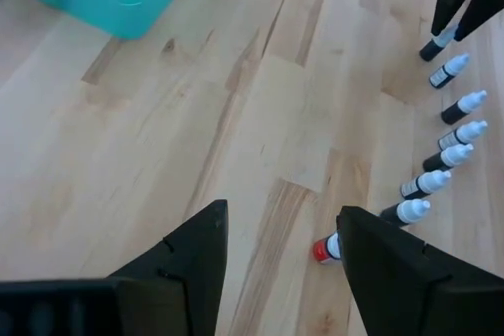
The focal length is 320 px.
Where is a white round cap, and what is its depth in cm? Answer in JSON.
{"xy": [412, 209], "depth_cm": 24.8}
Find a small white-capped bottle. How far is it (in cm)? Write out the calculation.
Pixel: (455, 155)
Edges: (425, 170), (472, 147)
Span in pixels = sqrt((472 - 425)^2 + (170 - 147)^2) = 52 px
Physical span ≈ 4.5 cm
Distance = focal length * physical span / span in pixels = 320 * 4.5 / 52 = 27.7 cm
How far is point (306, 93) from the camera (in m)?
0.317
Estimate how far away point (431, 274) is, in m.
0.062
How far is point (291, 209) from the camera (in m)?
0.262
